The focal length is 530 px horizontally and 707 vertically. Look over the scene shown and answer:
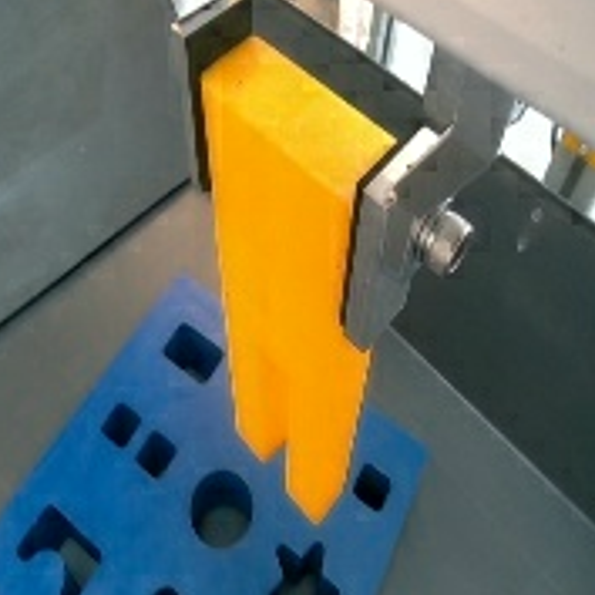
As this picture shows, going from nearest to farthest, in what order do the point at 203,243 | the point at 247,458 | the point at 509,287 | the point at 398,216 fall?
the point at 398,216
the point at 247,458
the point at 509,287
the point at 203,243

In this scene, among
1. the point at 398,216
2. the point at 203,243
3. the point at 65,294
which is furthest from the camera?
the point at 203,243

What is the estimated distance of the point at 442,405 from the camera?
1.515 ft

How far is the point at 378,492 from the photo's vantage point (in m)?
0.385

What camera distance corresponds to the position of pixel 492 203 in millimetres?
398

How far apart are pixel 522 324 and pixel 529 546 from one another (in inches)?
5.07

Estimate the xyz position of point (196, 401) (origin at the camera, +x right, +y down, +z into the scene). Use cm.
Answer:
(-7.6, 5.9, 38.7)

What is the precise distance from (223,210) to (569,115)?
104mm

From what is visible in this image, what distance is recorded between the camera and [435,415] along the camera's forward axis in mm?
456

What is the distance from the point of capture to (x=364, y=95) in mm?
442

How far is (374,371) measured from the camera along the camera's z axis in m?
0.473

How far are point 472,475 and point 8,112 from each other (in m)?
0.473

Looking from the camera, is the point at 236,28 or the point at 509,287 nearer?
the point at 236,28

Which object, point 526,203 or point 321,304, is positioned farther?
point 526,203

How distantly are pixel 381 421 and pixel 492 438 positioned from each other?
120 mm

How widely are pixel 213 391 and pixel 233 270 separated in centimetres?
23.3

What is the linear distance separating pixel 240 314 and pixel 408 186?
8.7 cm

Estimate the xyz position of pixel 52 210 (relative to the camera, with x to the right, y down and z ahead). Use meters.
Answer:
(-0.233, -0.062, 0.486)

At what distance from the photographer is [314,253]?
0.135 metres

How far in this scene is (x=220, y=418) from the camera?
0.382 metres

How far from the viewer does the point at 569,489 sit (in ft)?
1.393

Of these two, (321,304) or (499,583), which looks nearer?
(321,304)

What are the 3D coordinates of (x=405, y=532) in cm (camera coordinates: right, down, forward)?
(8.3, 13.7, 40.4)
